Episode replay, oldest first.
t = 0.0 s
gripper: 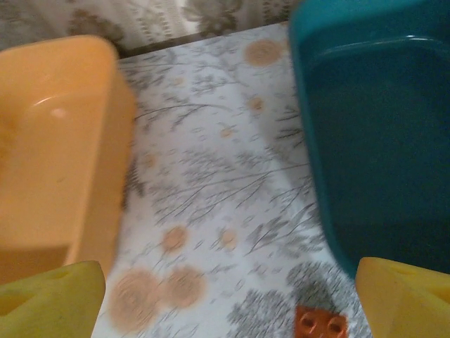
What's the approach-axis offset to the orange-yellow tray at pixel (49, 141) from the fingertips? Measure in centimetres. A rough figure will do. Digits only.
21

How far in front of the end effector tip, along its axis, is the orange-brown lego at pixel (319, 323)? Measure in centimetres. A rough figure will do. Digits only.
5

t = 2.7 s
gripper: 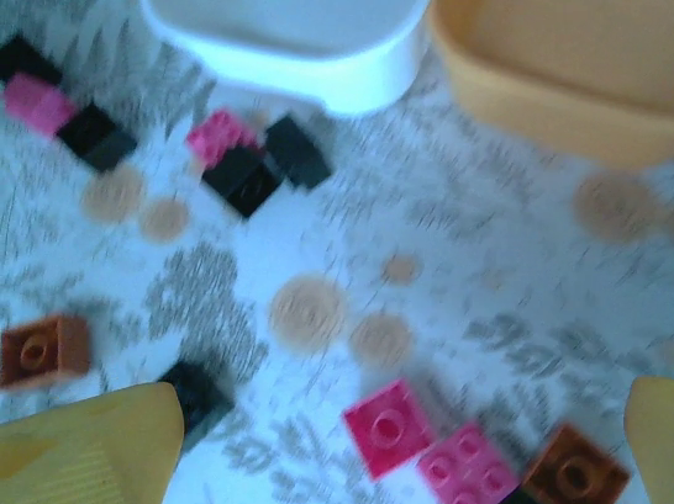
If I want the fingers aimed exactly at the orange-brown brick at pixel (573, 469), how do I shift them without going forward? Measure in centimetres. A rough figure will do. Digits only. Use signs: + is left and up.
[-7, -10]

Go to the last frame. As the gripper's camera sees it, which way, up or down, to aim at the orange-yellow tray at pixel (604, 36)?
up

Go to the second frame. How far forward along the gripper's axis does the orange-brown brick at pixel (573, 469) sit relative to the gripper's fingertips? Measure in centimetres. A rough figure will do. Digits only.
7

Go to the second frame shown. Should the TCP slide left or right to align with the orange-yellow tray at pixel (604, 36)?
right

